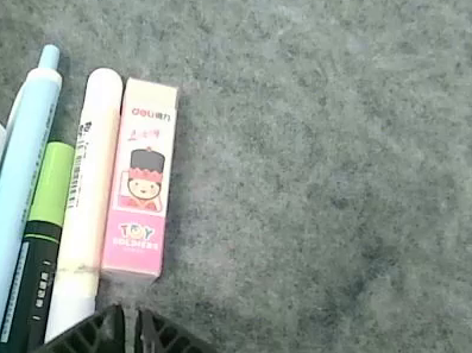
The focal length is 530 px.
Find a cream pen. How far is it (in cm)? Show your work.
Location: (86, 191)
Opposite edges: (67, 203), (107, 209)
Apparent size = sqrt((107 - 67)^2 + (209 - 203)^2) = 40 px
Physical size ≈ 1.1 cm
Distance = focal length * physical size / apparent size = 530 * 1.1 / 40 = 14.6 cm
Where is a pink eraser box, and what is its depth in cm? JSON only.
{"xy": [142, 197], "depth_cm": 15.0}
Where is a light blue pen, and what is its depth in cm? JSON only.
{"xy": [18, 191], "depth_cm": 14.9}
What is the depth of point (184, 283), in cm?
16.0
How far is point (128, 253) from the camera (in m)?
0.146
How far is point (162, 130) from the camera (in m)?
0.158
